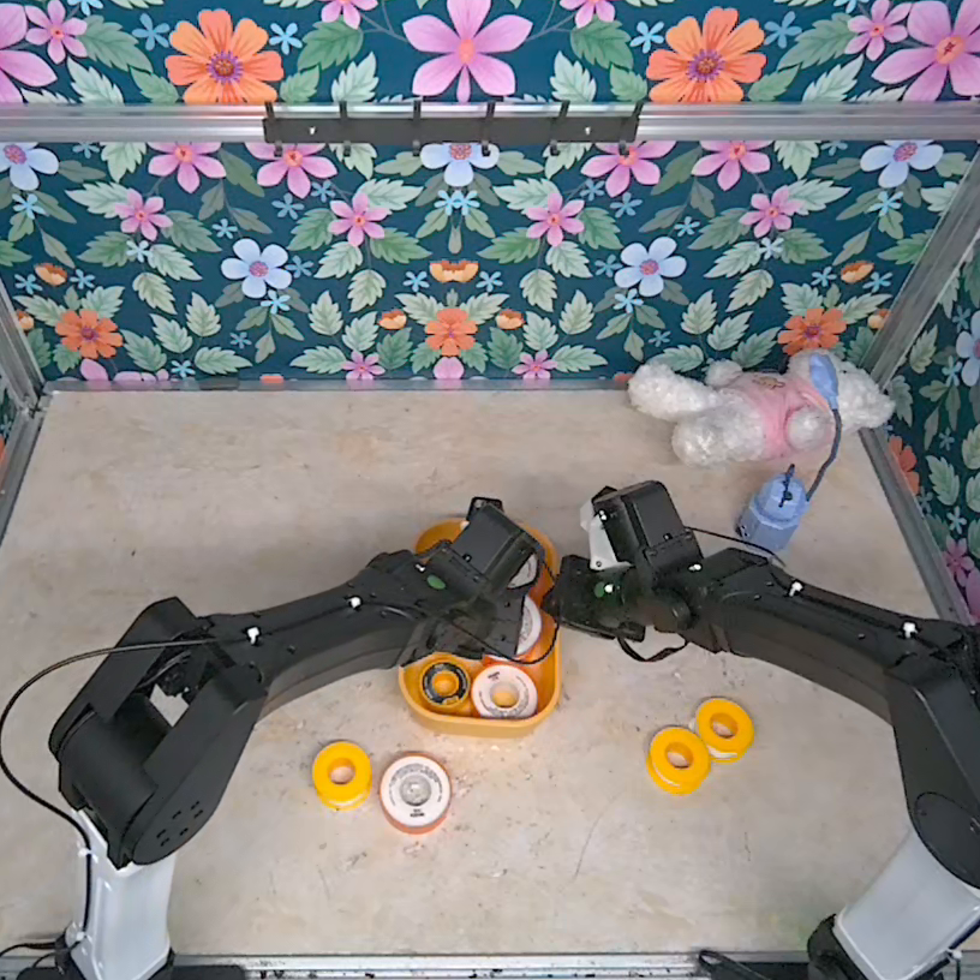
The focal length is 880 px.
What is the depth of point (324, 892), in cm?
82.0
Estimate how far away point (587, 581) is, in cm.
85.2
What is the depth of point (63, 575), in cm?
103.5
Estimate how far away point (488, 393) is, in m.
1.231
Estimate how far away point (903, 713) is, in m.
0.490
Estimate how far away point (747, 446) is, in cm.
106.4
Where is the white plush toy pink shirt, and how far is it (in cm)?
(721, 414), 105.5 cm
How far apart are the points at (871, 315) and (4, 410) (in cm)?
118.9
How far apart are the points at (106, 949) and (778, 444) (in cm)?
88.7
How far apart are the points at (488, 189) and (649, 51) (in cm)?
22.5
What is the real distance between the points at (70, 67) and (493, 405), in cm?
64.6
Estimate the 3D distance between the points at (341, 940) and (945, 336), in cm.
99.3
